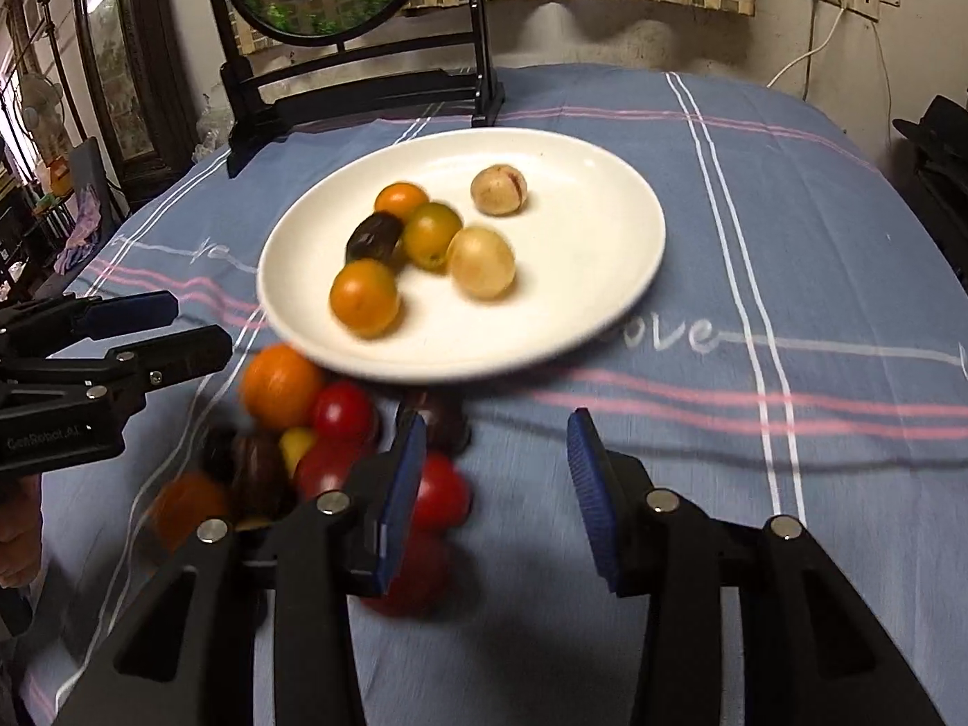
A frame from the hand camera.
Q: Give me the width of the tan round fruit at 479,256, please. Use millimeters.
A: about 39 millimeters
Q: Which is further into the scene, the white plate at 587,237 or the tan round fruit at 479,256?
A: the white plate
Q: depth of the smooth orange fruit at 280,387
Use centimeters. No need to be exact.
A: about 17 centimeters
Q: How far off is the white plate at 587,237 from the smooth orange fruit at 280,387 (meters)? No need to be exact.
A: about 0.20 meters
